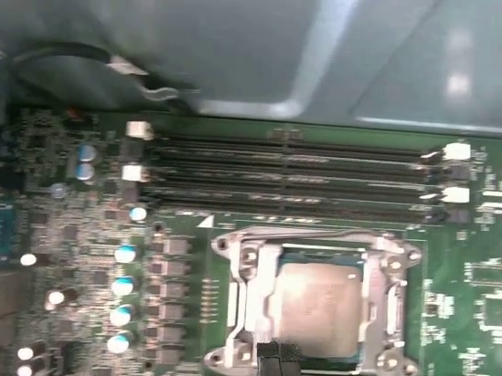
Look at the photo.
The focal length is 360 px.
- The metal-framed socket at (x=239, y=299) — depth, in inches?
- I'd estimate 6.9in.
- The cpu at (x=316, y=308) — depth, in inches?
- I'd estimate 6.8in.
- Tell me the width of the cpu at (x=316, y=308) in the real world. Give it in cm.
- About 4.4cm.
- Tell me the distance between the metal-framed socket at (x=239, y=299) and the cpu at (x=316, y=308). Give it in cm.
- Roughly 3.7cm.
